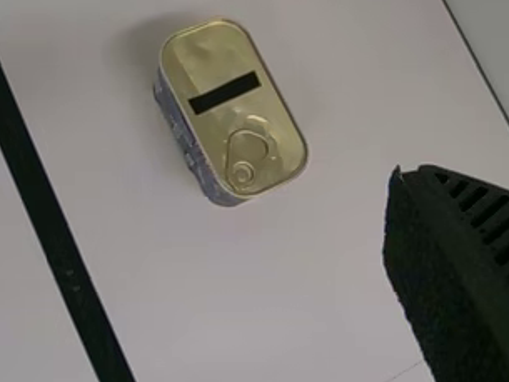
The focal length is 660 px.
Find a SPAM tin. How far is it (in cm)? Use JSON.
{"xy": [232, 105], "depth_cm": 36.4}
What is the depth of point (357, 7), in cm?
45.4
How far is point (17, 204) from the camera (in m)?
0.369
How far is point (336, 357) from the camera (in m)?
0.387
